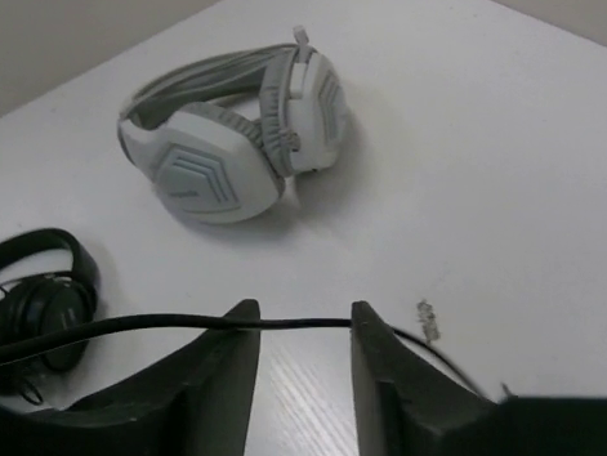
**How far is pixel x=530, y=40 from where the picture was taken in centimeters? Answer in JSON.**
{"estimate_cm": 48.7}

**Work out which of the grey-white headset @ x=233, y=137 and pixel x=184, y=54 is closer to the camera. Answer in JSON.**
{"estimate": "grey-white headset @ x=233, y=137"}

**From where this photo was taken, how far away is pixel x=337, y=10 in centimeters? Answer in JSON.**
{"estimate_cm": 60.6}

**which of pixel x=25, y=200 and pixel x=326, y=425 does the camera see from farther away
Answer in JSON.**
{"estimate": "pixel x=25, y=200"}

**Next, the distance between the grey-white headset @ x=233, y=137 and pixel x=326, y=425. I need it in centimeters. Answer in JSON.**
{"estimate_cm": 20.3}

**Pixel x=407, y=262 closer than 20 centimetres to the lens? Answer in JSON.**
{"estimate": false}

